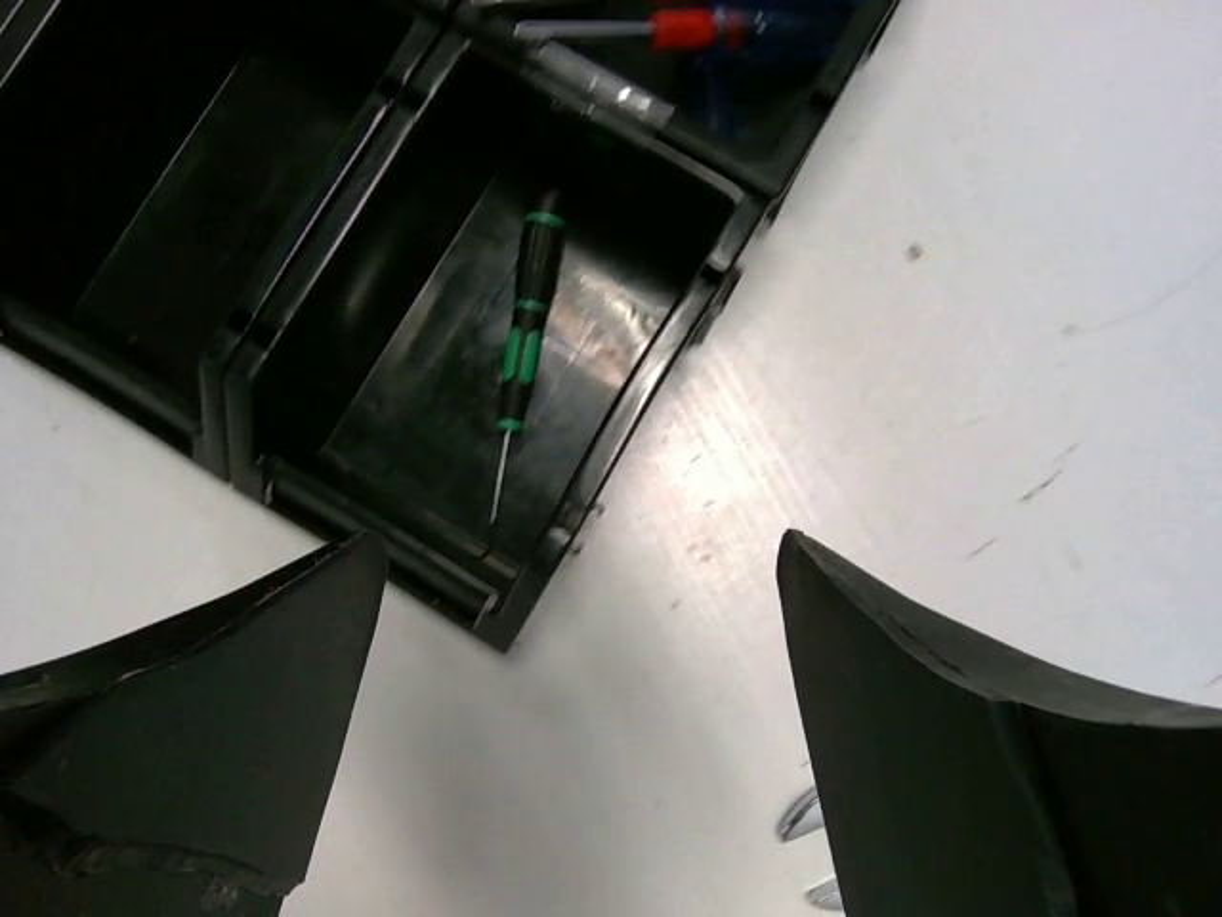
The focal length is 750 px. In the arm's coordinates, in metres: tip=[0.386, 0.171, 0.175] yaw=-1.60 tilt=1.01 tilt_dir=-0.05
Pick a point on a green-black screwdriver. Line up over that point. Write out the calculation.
Green-black screwdriver: pixel (541, 247)
Spot straight below the gripper: (583, 556)
Offset right in the picture ≈ -0.019 m
Offset up in the picture ≈ 0.124 m
Picture right, in the arm's axes = (cos(yaw), sin(yaw)) = (cos(-1.60), sin(-1.60)) = (-0.029, -1.000)
Picture up, in the arm's axes = (-sin(yaw), cos(yaw)) = (1.000, -0.029)
Move = offset right × picture right + offset up × picture up = -0.019 × (-0.029, -1.000) + 0.124 × (1.000, -0.029) = (0.125, 0.015) m
Target = tip + move = (0.386, 0.171) + (0.125, 0.015) = (0.511, 0.186) m
Distance to move = √(0.125² + 0.015²) = 0.126 m
Lined up before the move (within 0.02 m)? 0.126 ≥ 0.02, so no
